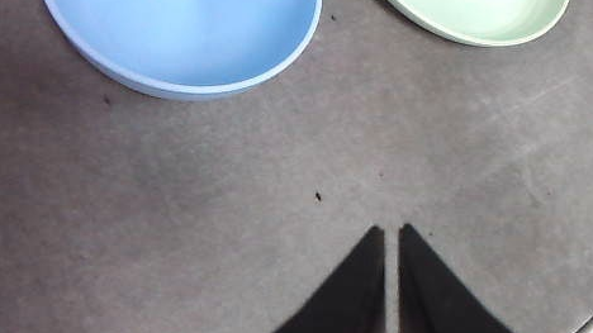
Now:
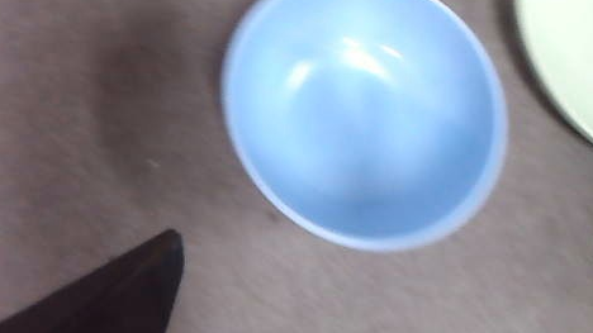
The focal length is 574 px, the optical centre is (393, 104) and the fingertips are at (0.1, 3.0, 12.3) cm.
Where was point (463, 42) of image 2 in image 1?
out of view
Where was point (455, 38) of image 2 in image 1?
out of view
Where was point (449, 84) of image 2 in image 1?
out of view
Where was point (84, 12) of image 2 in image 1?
out of view
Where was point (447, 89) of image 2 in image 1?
out of view
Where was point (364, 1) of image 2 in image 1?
out of view
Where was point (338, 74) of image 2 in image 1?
out of view
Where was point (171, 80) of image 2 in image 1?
out of view
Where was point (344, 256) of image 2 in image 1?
[183, 131]
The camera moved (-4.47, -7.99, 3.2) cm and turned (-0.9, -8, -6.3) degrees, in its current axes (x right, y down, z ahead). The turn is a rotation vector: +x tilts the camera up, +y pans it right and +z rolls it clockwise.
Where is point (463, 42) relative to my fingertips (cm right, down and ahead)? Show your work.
Same point in image 1: out of view, so can't triangulate
Depth ≈ 30.3 cm
Right of the camera = (x - centre x) × depth / focal length = (463 - 393) × 30.3 / 574 = 3.7 cm
Down from the camera = (y - centre y) × depth / focal length = (42 - 104) × 30.3 / 574 = -3.3 cm
Offset = (right, down, depth) - fingertips = (3.7, -3.3, 30.3) - (0.1, 3.0, 12.3) = (3.6, -6.3, 18.0) cm
Would closing now pinch that exact spot? no
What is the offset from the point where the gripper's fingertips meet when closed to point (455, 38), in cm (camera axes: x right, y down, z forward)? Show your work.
Same point in image 1: out of view, so can't triangulate
Depth ≈ 30.4 cm
Right of the camera = (x - centre x) × depth / focal length = (455 - 393) × 30.4 / 574 = 3.3 cm
Down from the camera = (y - centre y) × depth / focal length = (38 - 104) × 30.4 / 574 = -3.5 cm
Offset = (right, down, depth) - fingertips = (3.3, -3.5, 30.4) - (0.1, 3.0, 12.3) = (3.2, -6.5, 18.1) cm
Would closing now pinch that exact spot? no
